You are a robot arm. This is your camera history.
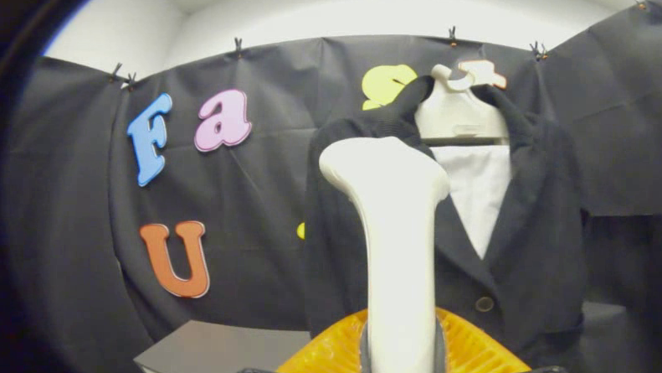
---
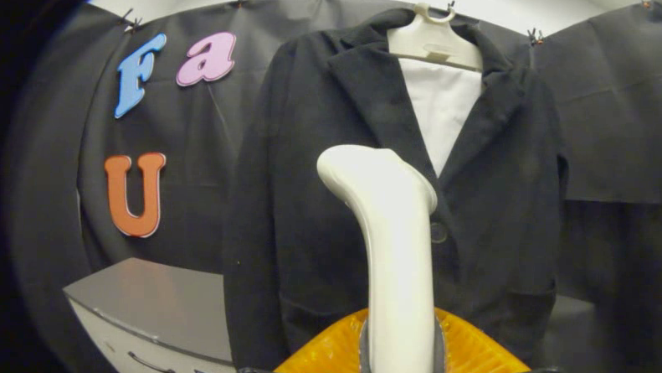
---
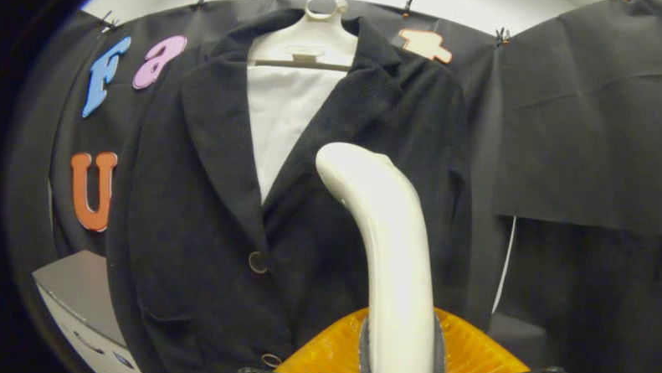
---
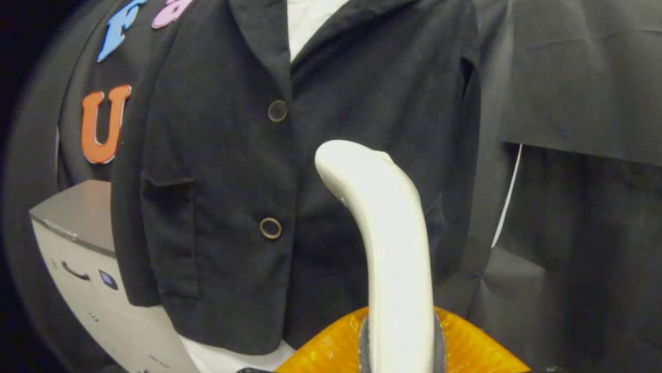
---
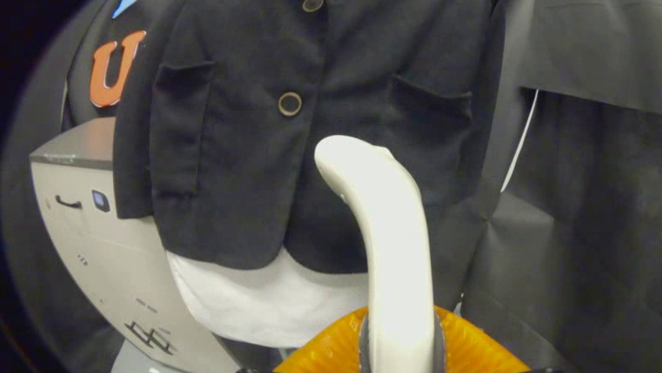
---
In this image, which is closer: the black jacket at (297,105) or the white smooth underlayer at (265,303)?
The black jacket.

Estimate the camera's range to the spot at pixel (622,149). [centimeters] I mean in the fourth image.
28.5 centimetres.

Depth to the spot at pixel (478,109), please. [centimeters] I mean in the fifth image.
30.6 centimetres.

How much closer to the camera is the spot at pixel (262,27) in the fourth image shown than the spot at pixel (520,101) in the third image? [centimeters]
40.8 centimetres.

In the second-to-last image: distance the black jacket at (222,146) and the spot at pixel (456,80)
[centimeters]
28.0 centimetres.

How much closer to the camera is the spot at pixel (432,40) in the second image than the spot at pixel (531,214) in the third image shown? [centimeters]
25.1 centimetres.

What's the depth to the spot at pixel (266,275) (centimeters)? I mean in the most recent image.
29.9 centimetres.

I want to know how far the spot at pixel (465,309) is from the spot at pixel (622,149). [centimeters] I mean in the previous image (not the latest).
84.8 centimetres.

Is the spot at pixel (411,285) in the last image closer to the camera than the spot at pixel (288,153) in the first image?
Yes.

